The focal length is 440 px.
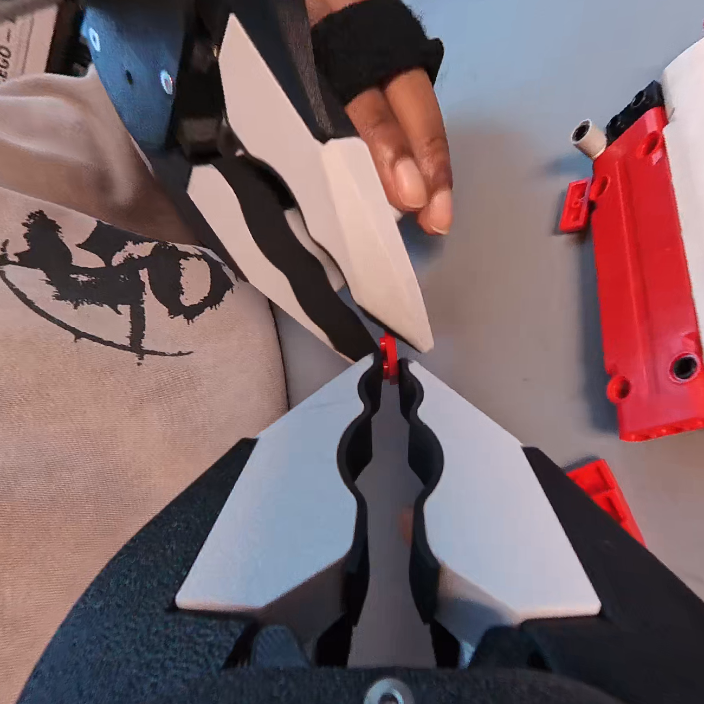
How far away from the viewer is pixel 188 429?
230 millimetres

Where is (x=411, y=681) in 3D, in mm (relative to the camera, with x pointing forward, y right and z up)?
(47, 7, -39)

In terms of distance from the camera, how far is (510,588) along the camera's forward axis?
6.1cm

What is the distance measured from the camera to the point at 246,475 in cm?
8.7

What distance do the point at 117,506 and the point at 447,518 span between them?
0.178m

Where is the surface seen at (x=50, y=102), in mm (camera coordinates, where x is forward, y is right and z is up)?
(343, -204, 168)

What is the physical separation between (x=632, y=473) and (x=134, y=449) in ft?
0.682

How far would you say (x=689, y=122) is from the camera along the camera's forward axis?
106 millimetres

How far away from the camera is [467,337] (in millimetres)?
166

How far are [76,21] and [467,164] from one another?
64.7 cm

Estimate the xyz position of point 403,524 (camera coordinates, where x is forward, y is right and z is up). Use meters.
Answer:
(0.162, 0.020, -0.067)

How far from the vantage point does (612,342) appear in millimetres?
109

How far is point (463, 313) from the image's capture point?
171 millimetres

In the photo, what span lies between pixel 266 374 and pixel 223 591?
0.201m

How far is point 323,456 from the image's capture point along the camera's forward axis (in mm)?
90

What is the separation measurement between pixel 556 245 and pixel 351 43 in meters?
0.087

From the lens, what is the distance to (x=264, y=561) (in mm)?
68
